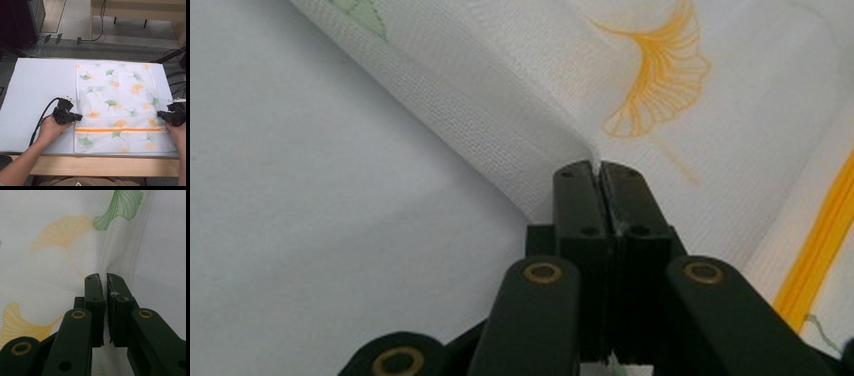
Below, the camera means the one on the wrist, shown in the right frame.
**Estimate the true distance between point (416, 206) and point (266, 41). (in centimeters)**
5.4 centimeters.

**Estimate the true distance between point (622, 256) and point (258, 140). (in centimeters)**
8.4 centimeters.

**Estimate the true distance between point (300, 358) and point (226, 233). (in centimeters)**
3.0 centimeters.

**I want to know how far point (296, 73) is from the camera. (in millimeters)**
114 millimeters.

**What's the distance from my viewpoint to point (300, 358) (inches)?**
3.8 inches.

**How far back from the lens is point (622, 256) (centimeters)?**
8.2 centimeters.

